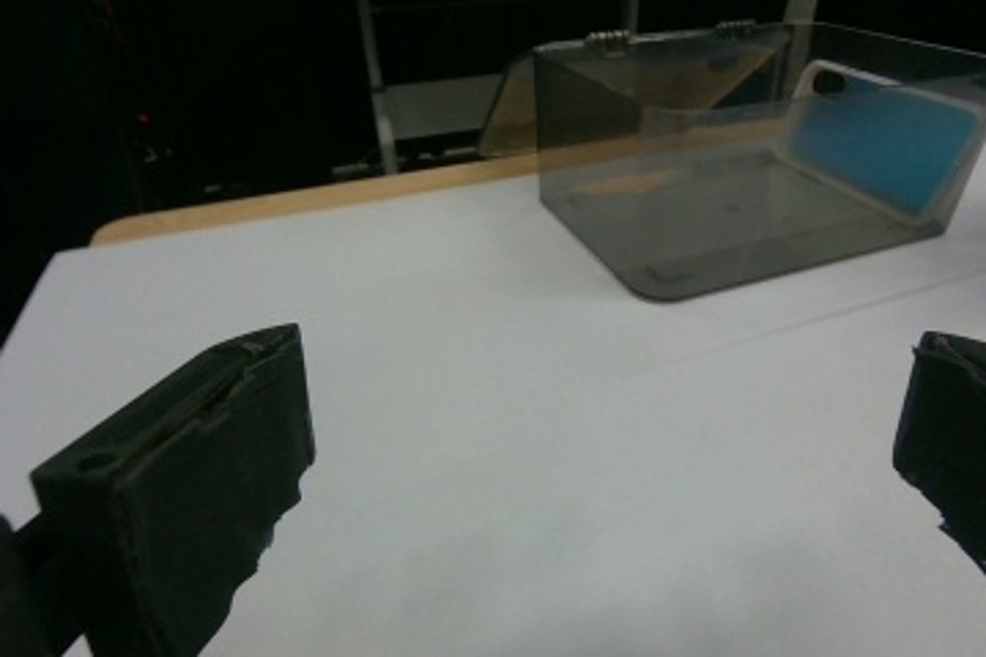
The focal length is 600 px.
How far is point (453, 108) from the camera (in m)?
1.729
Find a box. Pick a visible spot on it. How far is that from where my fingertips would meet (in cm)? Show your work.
Where the fingertips would meet: pixel (598, 368), depth ≈ 11.4 cm
Box: pixel (765, 179), depth ≈ 28.8 cm
Ahead = object depth - fingertip depth = 28.8 - 11.4 = 17.4 cm
Right of the fingertips ≈ 9.6 cm
Down from the fingertips ≈ -8.0 cm
Total distance = √(ahead² + right² + down²) = √(17.4² + 9.6² + (-8.0)²) = 21.4 cm
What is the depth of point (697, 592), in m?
0.182
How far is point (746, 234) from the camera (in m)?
0.303
